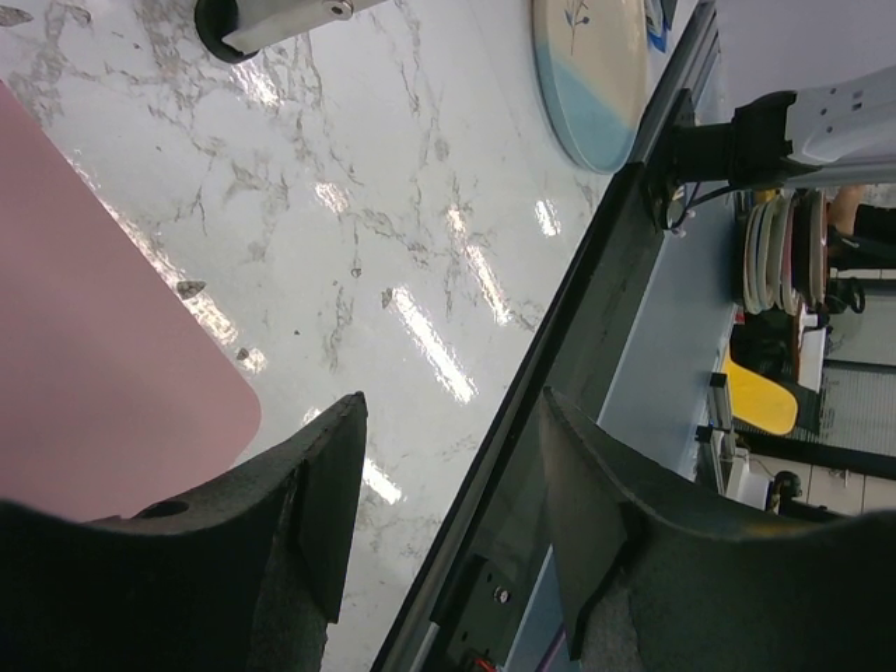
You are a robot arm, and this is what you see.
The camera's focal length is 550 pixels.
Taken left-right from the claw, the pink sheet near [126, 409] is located 10.3cm left.
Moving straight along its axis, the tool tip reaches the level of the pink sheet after 1.2cm.
